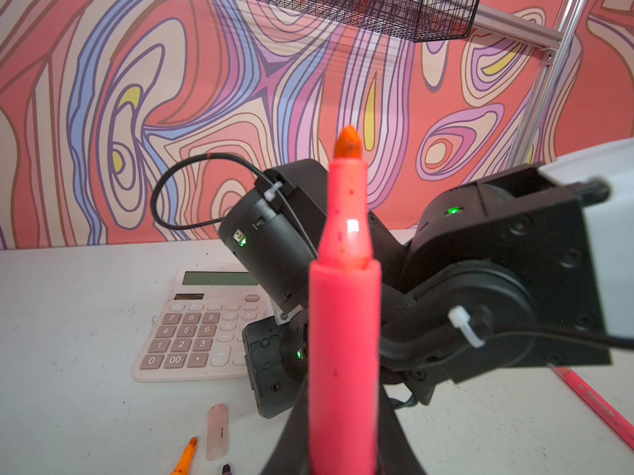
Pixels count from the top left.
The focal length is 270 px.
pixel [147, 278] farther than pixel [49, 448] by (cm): 19.3
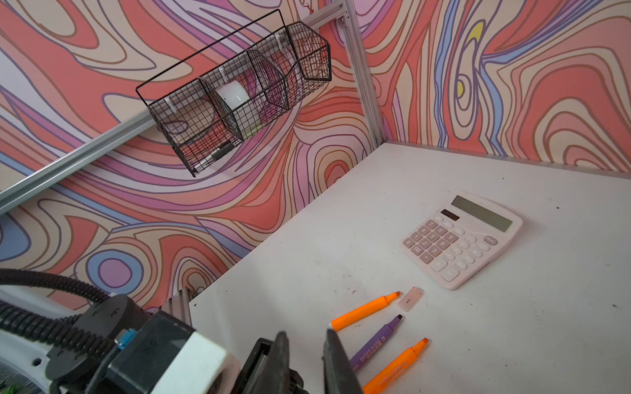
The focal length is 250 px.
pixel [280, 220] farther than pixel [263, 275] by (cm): 19.3
